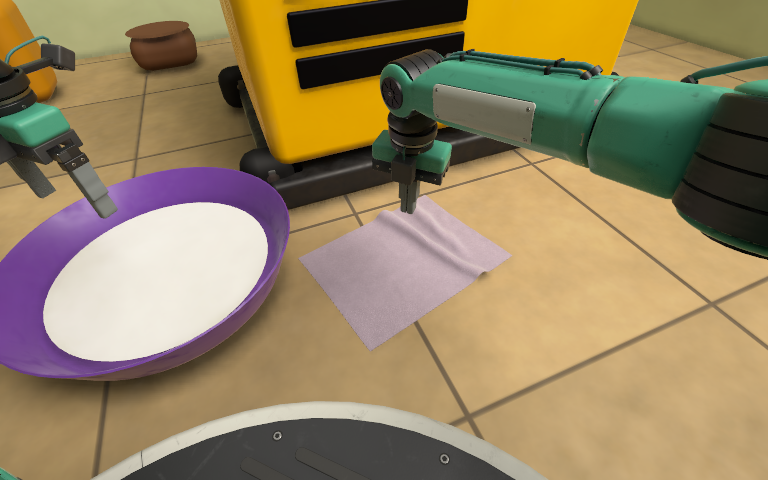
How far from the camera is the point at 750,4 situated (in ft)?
4.866

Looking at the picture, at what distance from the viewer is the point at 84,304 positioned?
66.0cm

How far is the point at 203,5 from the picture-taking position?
1.873 meters

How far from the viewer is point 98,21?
5.783 feet

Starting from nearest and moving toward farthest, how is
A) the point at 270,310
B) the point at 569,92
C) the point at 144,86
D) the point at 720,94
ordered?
the point at 720,94, the point at 569,92, the point at 270,310, the point at 144,86

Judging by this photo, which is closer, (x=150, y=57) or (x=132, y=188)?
(x=132, y=188)

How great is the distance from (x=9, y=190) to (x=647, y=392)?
156.0 centimetres

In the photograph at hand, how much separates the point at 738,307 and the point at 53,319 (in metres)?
1.211

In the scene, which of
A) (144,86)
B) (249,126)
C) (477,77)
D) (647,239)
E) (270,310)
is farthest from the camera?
(144,86)

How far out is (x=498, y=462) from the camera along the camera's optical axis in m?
0.288

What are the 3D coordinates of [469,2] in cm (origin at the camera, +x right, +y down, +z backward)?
(18.0, -50.1, -79.8)

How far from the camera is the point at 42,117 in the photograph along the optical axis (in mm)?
396

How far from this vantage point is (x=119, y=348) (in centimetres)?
59.5

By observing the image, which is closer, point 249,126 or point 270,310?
point 270,310

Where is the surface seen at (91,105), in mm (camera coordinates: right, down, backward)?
(-1108, -509, -1433)

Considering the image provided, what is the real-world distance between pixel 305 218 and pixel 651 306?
0.741 metres

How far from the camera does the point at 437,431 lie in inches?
12.03

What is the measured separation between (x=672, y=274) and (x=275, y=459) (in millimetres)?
812

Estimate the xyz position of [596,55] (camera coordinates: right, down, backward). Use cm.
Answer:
(57.4, -49.8, -102.2)

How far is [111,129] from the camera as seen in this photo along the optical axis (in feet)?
4.220

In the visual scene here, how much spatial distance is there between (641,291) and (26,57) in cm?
202.8

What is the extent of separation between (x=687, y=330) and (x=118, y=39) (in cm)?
243.9

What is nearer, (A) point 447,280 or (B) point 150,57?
(A) point 447,280
